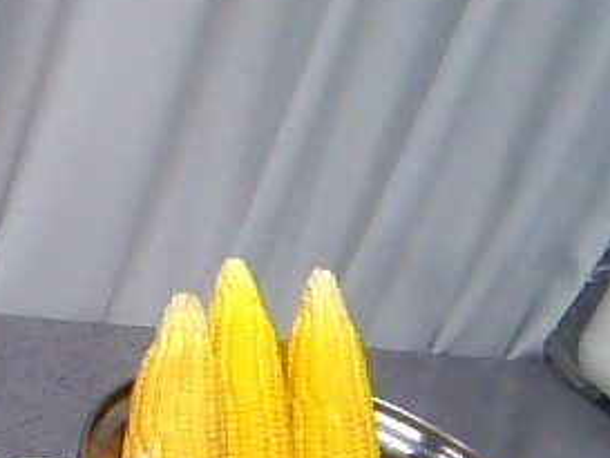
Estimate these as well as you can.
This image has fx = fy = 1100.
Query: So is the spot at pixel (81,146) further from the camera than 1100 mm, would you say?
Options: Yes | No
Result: No
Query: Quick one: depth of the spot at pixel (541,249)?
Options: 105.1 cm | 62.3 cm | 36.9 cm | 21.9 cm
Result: 105.1 cm
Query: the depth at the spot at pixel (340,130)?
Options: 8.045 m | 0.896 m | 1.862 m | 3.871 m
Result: 0.896 m
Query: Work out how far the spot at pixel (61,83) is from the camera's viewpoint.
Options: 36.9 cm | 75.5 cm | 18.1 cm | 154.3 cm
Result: 75.5 cm
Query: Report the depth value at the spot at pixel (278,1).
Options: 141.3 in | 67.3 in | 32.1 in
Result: 32.1 in
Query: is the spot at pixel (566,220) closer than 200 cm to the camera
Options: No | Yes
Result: Yes
